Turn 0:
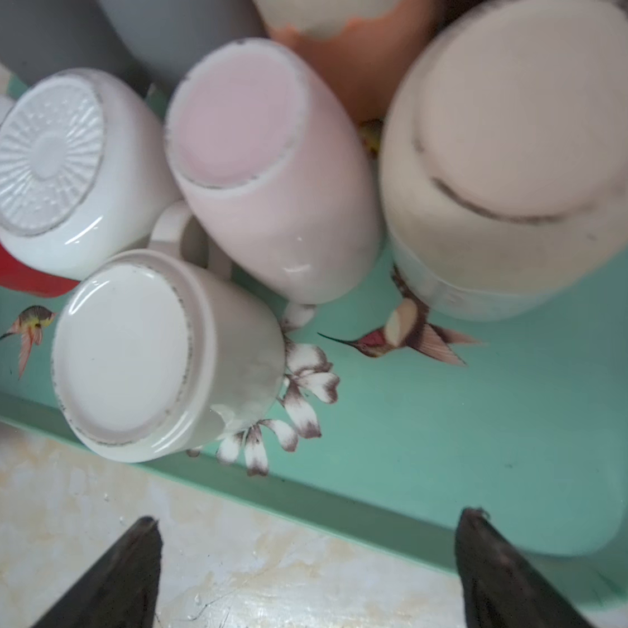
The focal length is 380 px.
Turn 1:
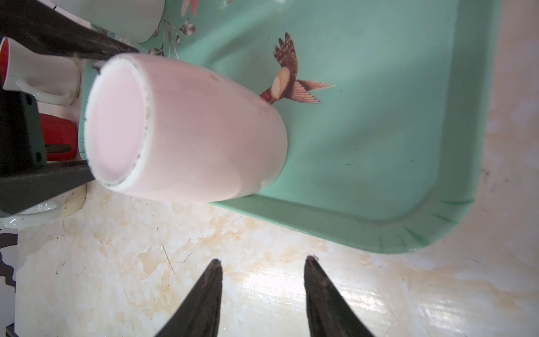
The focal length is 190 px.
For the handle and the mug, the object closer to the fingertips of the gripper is the mug.
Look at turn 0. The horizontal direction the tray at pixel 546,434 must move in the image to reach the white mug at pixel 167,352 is left.
